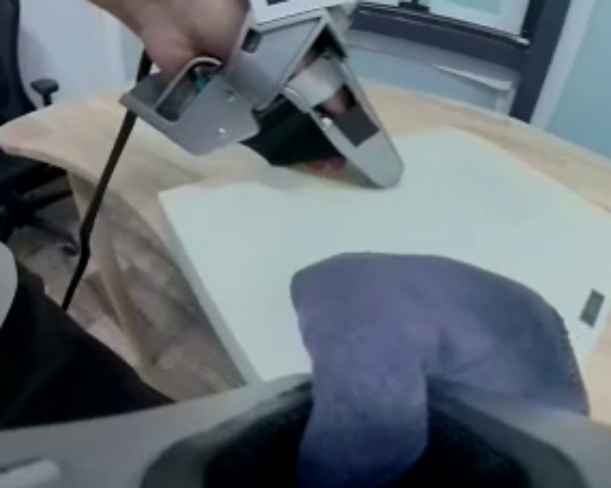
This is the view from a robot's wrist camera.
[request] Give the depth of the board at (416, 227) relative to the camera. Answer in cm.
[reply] 19.5
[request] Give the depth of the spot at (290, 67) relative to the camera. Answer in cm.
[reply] 14.3
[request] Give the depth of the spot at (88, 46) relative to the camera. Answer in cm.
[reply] 131.0
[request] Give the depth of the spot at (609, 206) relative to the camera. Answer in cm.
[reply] 35.2
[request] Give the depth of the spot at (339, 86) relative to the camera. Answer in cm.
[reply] 17.0
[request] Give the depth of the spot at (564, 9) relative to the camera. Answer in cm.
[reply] 59.3
